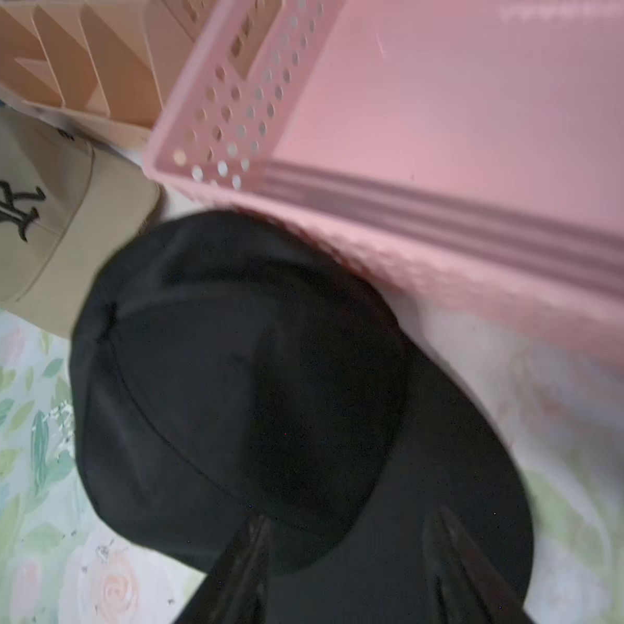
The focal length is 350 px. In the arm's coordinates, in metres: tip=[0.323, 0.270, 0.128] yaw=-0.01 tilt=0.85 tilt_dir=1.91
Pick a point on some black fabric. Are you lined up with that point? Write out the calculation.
Black fabric: pixel (258, 393)
Spot straight below the gripper: (404, 489)
Offset right in the picture: about -0.043 m
Offset up in the picture: about 0.038 m
Picture right, in the arm's axes = (cos(yaw), sin(yaw)) = (cos(-0.01), sin(-0.01)) = (1.000, -0.010)
Picture up, in the arm's axes = (-sin(yaw), cos(yaw)) = (0.010, 1.000)
Move = offset right * picture right + offset up * picture up = -0.043 * (1.000, -0.010) + 0.038 * (0.010, 1.000) = (-0.043, 0.038) m
Goal = tip + move = (0.323, 0.270) + (-0.043, 0.038) = (0.280, 0.308) m
Distance to move = sqrt((-0.043)^2 + 0.038^2) = 0.057 m
Lined up (within 0.02 m)? 0.057 >= 0.02, so no
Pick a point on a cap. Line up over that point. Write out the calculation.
Cap: pixel (5, 206)
Spot straight below the gripper: (404, 489)
Offset right in the picture: about -0.312 m
Offset up in the picture: about 0.192 m
Picture right, in the arm's axes = (cos(yaw), sin(yaw)) = (cos(-0.01), sin(-0.01)) = (1.000, -0.010)
Picture up, in the arm's axes = (-sin(yaw), cos(yaw)) = (0.010, 1.000)
Move = offset right * picture right + offset up * picture up = -0.312 * (1.000, -0.010) + 0.192 * (0.010, 1.000) = (-0.310, 0.195) m
Goal = tip + move = (0.323, 0.270) + (-0.310, 0.195) = (0.013, 0.465) m
Distance to move = sqrt((-0.310)^2 + 0.195^2) = 0.366 m
Already lined up (within 0.02 m)? 0.366 >= 0.02, so no
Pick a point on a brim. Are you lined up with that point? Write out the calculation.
Brim: pixel (123, 196)
Spot straight below the gripper: (404, 489)
Offset right in the picture: about -0.249 m
Offset up in the picture: about 0.222 m
Picture right, in the arm's axes = (cos(yaw), sin(yaw)) = (cos(-0.01), sin(-0.01)) = (1.000, -0.010)
Picture up, in the arm's axes = (-sin(yaw), cos(yaw)) = (0.010, 1.000)
Move = offset right * picture right + offset up * picture up = -0.249 * (1.000, -0.010) + 0.222 * (0.010, 1.000) = (-0.247, 0.224) m
Goal = tip + move = (0.323, 0.270) + (-0.247, 0.224) = (0.076, 0.494) m
Distance to move = sqrt((-0.247)^2 + 0.224^2) = 0.333 m
Lined up (within 0.02 m)? 0.333 >= 0.02, so no
